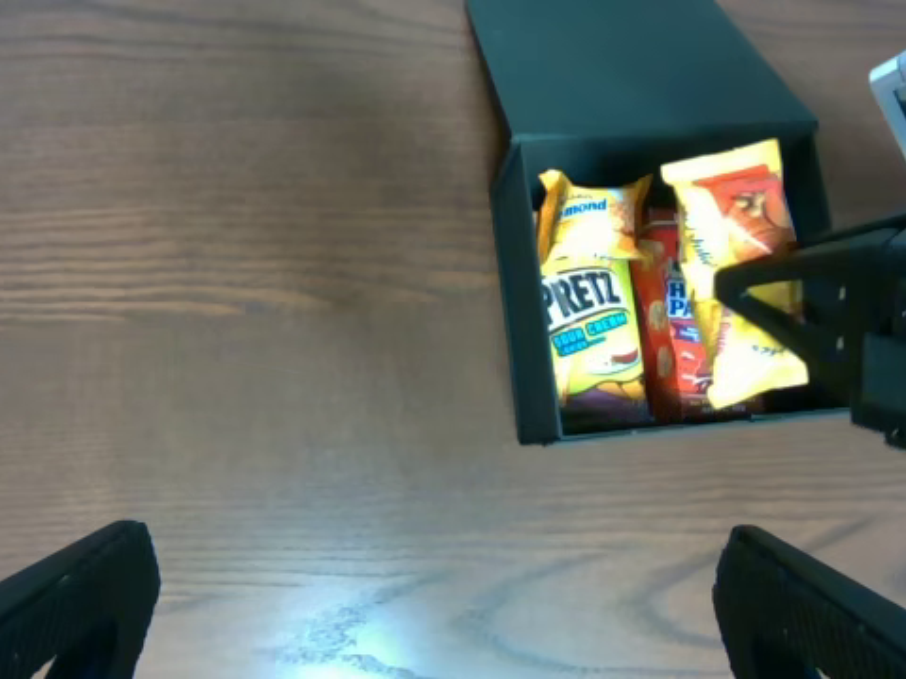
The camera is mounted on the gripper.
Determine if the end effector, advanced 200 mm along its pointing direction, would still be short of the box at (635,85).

Yes

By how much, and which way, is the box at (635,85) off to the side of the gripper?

Right by 136 mm

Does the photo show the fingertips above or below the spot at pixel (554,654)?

Above

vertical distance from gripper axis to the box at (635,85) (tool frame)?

Up by 45 mm

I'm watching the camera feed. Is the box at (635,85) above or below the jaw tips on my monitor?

Above

